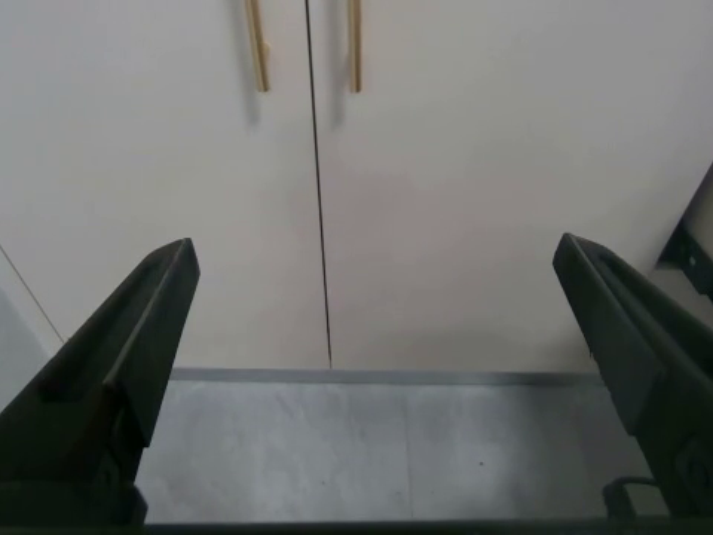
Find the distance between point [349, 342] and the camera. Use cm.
73cm
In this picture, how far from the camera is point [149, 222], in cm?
57cm
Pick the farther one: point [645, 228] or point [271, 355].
point [271, 355]
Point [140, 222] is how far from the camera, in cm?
57cm
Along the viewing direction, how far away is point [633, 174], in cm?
53cm
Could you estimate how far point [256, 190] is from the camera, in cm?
54cm
